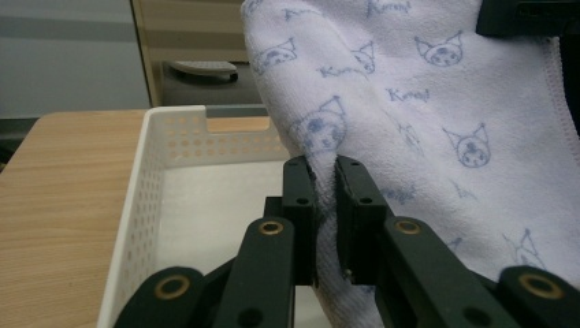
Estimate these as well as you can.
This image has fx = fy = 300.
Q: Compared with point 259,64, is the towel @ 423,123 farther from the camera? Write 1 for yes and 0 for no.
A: 1
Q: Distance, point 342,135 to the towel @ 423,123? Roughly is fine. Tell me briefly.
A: Close to 3in.
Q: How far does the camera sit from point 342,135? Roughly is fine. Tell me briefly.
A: Roughly 4in from the viewpoint.
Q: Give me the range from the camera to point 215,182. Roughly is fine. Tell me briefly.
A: It's 15in away.
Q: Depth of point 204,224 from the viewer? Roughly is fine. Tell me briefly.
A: Close to 13in.
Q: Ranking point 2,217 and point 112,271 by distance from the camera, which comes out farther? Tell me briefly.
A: The farther one is point 2,217.
